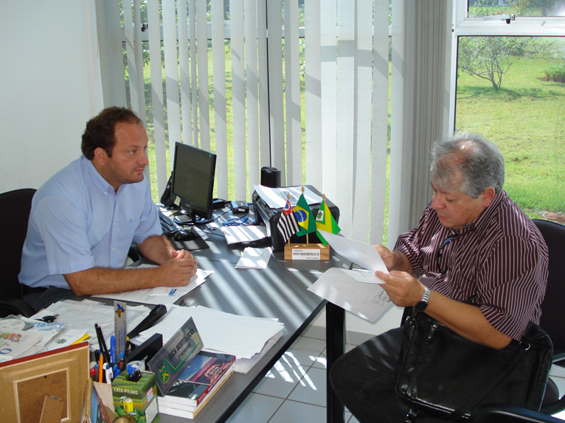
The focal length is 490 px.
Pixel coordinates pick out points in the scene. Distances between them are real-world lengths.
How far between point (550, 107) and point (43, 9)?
3.03m

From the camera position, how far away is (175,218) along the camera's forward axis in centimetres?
270

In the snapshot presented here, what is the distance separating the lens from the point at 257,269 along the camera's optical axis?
1987 millimetres

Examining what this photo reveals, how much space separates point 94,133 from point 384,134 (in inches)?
60.7

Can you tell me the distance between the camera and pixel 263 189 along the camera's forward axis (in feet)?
8.04

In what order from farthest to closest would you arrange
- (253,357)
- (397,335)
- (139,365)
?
(397,335) → (253,357) → (139,365)

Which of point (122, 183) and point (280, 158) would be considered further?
point (280, 158)

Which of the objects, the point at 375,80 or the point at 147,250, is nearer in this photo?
the point at 147,250

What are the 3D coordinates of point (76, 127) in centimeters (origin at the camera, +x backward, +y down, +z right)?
(-336, -58, -142)

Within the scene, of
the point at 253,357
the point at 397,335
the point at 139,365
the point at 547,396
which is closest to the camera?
the point at 139,365

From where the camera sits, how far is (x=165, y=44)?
312 centimetres

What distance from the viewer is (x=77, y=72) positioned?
334 centimetres

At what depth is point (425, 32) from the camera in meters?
2.53

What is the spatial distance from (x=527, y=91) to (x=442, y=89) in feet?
1.52

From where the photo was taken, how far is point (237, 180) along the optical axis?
312 centimetres

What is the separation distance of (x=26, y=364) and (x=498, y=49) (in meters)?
2.62

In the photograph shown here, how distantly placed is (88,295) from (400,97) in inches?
73.8

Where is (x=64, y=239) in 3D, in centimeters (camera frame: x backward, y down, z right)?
(-179, 10, -80)

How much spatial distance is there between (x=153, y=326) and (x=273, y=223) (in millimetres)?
813

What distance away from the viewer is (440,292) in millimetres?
1742

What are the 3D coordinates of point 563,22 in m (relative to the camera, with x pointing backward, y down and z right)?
(-2.47, -0.95, 1.41)

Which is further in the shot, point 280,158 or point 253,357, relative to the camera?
point 280,158

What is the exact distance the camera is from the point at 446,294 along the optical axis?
171 cm
